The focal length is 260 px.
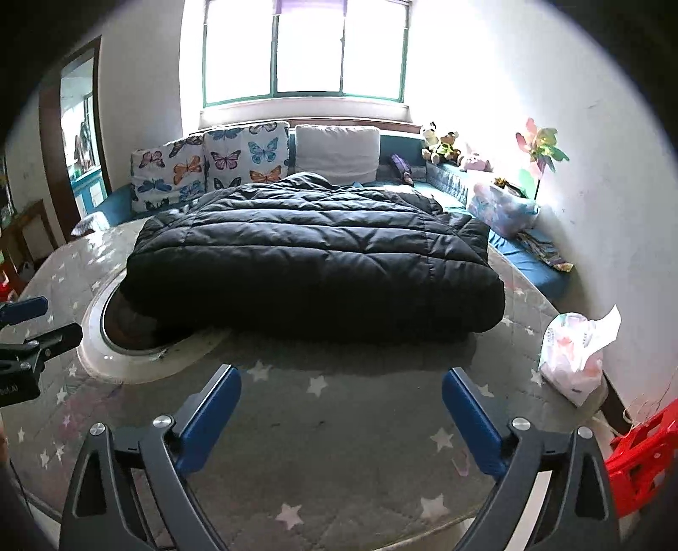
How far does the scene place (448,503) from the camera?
13.1 centimetres

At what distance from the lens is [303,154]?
1394 mm

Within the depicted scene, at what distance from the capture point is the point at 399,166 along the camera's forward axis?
1.553 metres

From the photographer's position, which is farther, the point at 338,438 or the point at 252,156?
the point at 252,156

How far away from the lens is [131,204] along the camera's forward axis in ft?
3.691

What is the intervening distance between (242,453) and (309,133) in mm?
1619

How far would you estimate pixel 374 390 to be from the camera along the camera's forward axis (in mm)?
216

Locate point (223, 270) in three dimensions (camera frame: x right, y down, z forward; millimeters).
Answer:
(-102, -19, 210)

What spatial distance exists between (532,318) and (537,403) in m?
0.141

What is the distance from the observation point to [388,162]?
5.304ft

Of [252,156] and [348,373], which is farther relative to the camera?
[252,156]

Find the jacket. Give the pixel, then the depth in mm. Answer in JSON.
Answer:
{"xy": [314, 254], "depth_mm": 223}

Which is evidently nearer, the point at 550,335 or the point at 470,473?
the point at 470,473

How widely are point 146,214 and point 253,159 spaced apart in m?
0.715

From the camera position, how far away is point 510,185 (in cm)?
102.8

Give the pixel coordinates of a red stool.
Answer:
[636,458]

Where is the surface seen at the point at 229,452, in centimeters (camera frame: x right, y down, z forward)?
(-8.7, 12.4, 16.2)

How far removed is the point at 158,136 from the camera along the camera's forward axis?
46.04 inches

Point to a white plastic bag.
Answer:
(572, 360)

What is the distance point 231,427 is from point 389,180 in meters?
1.718
